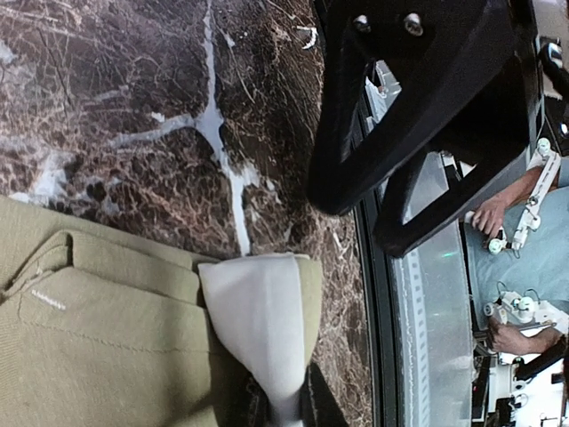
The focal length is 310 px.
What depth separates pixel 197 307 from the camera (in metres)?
0.085

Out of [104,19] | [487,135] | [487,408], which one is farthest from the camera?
[487,408]

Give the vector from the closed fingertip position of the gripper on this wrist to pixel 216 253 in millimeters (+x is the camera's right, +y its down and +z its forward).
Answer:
(-23, -40, 11)

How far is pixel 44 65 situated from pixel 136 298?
7.6cm

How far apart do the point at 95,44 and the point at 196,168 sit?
2.33 inches

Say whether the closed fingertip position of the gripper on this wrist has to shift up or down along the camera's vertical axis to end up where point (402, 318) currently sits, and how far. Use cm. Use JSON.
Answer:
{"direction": "down", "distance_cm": 2.8}

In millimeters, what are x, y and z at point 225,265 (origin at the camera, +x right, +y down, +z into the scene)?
(-15, 15, 89)

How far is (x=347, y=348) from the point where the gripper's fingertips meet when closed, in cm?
7.2

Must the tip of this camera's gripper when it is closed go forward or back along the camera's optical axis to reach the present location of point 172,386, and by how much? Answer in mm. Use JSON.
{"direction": "back", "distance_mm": 19}

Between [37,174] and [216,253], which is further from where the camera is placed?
[216,253]

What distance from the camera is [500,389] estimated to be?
0.627 metres

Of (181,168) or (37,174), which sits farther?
(181,168)

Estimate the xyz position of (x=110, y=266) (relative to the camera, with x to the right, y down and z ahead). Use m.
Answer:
(-0.042, 0.013, 0.069)

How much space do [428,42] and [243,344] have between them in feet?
0.330

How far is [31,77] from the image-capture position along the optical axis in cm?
6.3

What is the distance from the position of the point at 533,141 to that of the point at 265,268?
0.404 ft

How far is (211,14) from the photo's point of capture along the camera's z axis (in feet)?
0.430

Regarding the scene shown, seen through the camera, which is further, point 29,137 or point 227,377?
point 227,377

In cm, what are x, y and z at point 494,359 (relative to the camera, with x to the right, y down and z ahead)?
(65.5, 43.6, 68.4)

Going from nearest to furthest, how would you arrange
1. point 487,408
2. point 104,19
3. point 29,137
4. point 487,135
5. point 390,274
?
point 29,137 → point 104,19 → point 487,135 → point 390,274 → point 487,408

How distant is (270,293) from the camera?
0.083m

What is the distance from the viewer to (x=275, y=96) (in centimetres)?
15.6

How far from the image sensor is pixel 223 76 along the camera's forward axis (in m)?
0.128

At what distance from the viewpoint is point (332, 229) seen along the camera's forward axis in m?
0.167

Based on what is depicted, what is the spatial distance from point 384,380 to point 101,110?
21.6 cm

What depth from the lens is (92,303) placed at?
62 mm

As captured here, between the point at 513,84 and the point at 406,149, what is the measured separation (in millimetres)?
56
